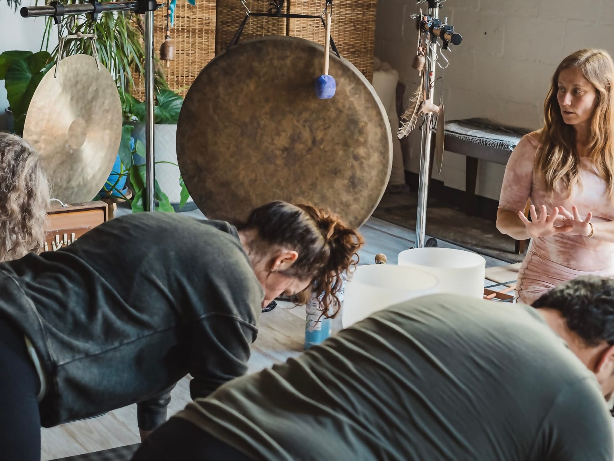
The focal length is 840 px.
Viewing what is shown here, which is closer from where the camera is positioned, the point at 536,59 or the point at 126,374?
the point at 126,374

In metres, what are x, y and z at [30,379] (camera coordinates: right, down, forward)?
(-0.42, 0.22, 1.25)

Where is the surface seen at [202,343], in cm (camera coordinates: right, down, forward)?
(-16, 18, 131)

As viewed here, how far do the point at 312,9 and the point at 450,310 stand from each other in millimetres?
3310

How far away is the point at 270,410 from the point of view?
39.2 inches

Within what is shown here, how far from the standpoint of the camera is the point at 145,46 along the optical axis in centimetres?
256

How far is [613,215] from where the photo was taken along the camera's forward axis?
7.61ft

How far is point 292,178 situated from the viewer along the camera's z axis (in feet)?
9.12

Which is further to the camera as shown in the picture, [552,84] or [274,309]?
[274,309]

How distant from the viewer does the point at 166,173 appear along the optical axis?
13.7ft

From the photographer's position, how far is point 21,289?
1.27 meters

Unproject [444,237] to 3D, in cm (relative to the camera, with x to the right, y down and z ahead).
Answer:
(65, 3, 396)

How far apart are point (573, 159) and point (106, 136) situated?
5.81 feet

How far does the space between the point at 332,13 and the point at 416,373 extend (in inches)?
138

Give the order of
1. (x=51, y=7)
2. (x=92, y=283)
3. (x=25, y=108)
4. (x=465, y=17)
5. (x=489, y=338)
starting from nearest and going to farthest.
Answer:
(x=489, y=338) < (x=92, y=283) < (x=51, y=7) < (x=25, y=108) < (x=465, y=17)

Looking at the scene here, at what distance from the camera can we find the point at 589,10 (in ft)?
12.0

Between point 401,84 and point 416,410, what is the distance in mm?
3927

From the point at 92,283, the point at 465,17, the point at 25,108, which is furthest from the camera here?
the point at 465,17

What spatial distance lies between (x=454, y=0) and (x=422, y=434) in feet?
12.3

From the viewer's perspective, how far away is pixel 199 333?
131cm

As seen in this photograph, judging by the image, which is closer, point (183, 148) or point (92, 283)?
point (92, 283)

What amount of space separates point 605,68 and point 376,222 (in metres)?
2.08

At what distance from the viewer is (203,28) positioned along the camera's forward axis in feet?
14.0
